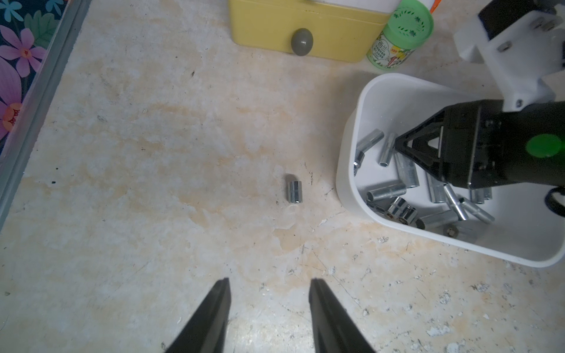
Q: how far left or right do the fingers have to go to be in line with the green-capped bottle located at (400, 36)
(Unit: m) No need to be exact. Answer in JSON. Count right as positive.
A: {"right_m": 0.16}
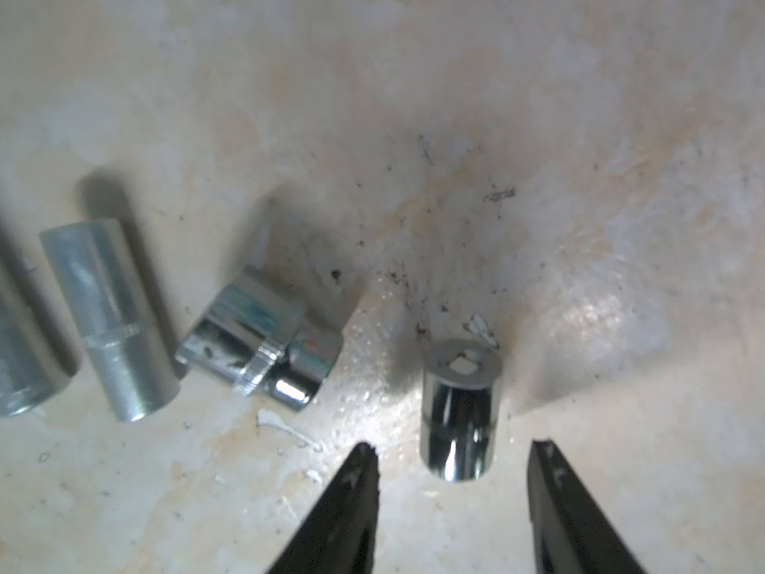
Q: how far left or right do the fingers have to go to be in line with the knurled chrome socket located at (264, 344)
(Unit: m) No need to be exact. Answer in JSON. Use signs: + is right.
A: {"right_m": -0.04}
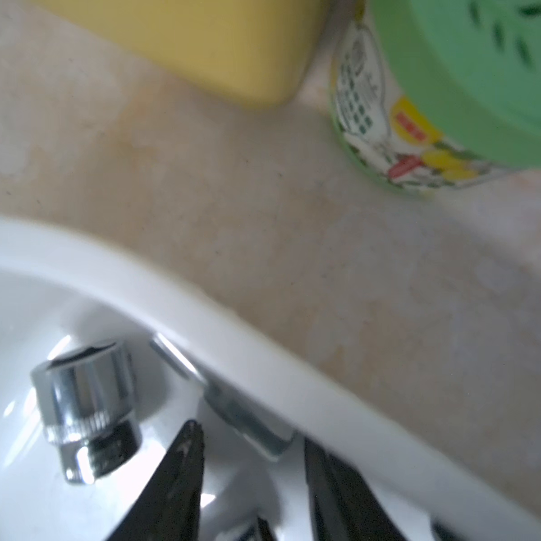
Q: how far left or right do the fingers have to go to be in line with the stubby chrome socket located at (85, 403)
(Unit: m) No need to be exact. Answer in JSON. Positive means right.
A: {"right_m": -0.04}
